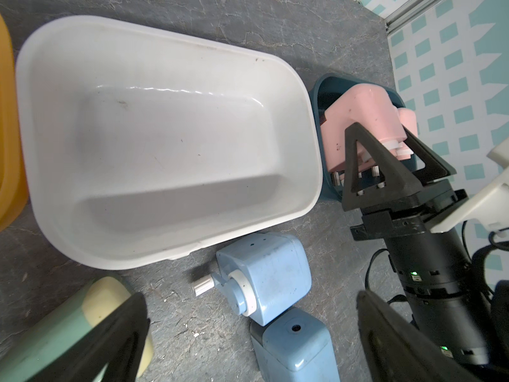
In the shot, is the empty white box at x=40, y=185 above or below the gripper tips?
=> above
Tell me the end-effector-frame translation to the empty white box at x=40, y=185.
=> left 4.7 inches, up 1.3 inches and forward 1.8 inches
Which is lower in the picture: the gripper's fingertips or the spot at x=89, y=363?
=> the spot at x=89, y=363
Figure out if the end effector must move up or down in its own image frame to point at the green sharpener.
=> down
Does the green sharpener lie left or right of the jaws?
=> left
